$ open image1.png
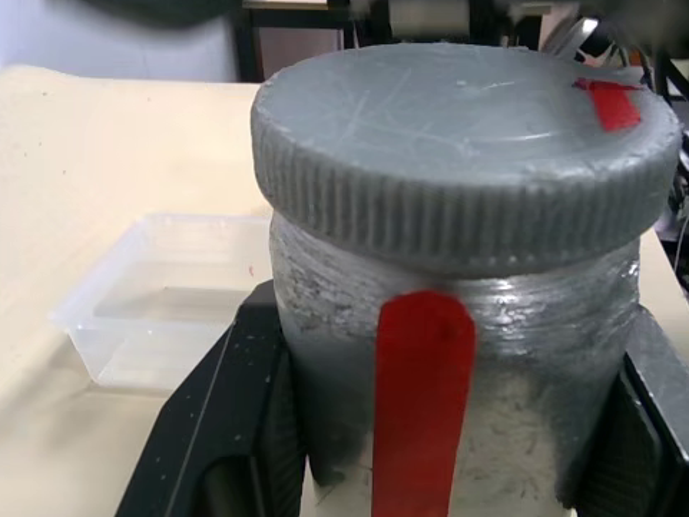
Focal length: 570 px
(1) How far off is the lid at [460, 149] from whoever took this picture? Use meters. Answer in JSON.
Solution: {"value_m": 0.057}
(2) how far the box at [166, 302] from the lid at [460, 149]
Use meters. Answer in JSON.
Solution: {"value_m": 0.295}
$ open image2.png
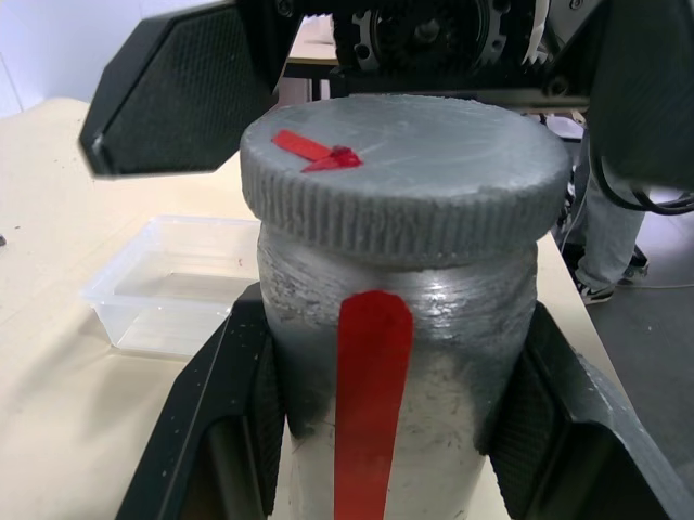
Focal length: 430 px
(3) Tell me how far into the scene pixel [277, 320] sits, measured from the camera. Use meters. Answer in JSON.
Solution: {"value_m": 0.065}
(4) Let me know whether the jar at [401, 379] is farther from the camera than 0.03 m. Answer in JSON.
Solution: {"value": true}
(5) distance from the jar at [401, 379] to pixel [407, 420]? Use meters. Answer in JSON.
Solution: {"value_m": 0.008}
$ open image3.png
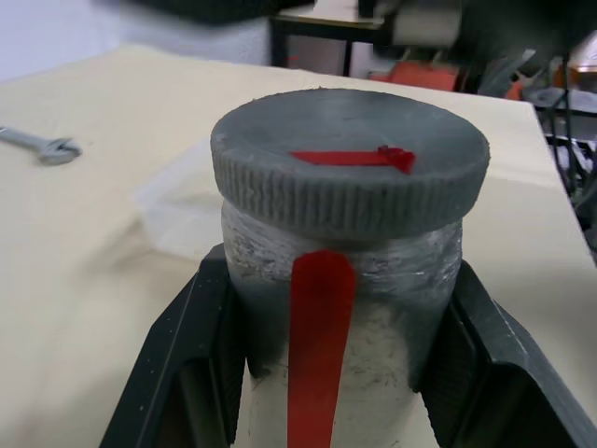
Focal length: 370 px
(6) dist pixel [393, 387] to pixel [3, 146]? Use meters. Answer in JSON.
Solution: {"value_m": 0.458}
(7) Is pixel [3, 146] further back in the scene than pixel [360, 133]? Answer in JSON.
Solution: {"value": true}
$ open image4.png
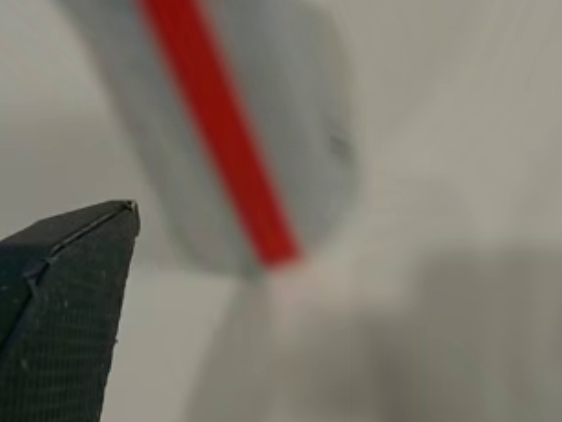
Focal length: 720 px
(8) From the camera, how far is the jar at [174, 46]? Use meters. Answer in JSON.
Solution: {"value_m": 0.124}
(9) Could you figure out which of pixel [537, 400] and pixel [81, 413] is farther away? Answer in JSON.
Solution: {"value": "pixel [537, 400]"}
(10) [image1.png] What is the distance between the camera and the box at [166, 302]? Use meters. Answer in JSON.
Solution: {"value_m": 0.328}
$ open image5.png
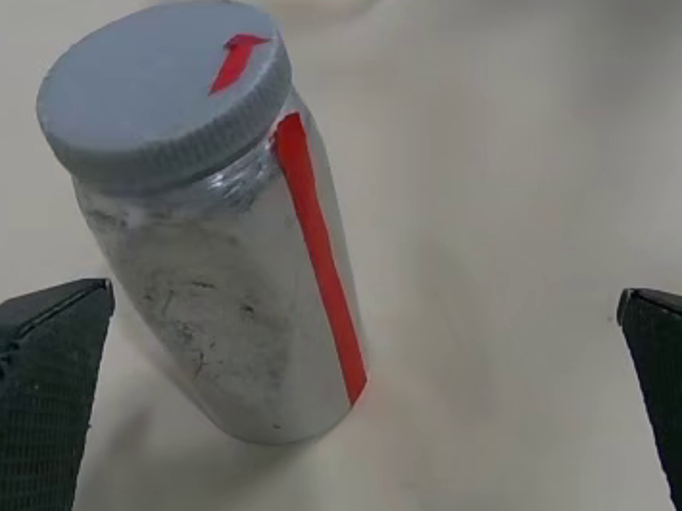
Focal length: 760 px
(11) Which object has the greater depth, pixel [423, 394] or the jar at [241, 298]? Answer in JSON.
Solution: {"value": "pixel [423, 394]"}
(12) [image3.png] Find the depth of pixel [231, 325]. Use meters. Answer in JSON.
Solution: {"value_m": 0.067}
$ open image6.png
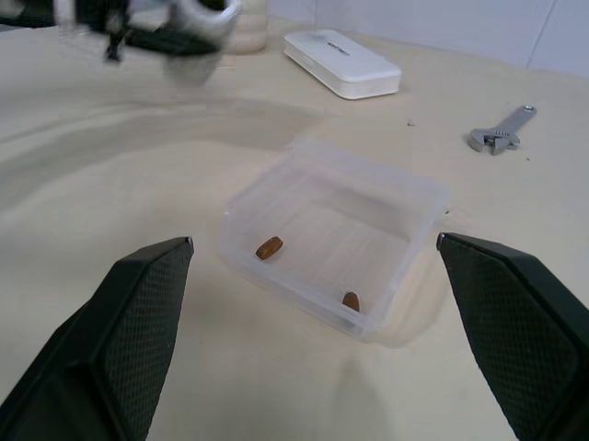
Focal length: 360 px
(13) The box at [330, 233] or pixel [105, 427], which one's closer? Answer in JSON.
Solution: {"value": "pixel [105, 427]"}
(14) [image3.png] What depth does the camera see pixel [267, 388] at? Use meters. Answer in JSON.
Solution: {"value_m": 0.075}
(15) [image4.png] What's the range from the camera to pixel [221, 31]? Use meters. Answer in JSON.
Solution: {"value_m": 0.125}
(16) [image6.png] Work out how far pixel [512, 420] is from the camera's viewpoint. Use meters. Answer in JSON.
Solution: {"value_m": 0.070}
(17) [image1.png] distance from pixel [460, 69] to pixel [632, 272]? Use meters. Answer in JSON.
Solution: {"value_m": 0.035}
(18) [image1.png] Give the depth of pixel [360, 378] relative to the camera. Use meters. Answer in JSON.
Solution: {"value_m": 0.063}
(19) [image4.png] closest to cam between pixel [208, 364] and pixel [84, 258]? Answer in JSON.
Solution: {"value": "pixel [84, 258]"}
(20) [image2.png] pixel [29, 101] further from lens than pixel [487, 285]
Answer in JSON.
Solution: {"value": true}
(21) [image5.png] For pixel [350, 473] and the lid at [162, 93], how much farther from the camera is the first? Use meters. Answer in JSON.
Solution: {"value_m": 0.059}
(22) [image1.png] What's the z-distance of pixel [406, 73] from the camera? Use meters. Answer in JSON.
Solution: {"value_m": 0.074}
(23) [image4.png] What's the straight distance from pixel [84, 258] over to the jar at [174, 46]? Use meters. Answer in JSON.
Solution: {"value_m": 0.052}
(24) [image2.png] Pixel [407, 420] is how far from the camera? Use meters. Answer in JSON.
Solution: {"value_m": 0.064}
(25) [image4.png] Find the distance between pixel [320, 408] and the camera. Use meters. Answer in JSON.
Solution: {"value_m": 0.146}
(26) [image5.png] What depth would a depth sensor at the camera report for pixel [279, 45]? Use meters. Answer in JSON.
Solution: {"value_m": 0.134}
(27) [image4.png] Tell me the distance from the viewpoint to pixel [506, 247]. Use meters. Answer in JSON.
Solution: {"value_m": 0.154}
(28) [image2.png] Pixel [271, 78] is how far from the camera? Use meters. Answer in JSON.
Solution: {"value_m": 0.104}
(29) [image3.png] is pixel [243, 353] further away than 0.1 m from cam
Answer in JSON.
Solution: {"value": false}
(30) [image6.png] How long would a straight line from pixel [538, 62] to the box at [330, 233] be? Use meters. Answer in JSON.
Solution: {"value_m": 0.502}
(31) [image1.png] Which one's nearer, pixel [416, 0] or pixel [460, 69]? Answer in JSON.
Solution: {"value": "pixel [460, 69]"}
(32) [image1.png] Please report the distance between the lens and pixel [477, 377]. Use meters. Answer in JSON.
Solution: {"value_m": 0.058}
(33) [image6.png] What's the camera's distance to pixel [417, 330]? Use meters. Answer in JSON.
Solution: {"value_m": 0.194}
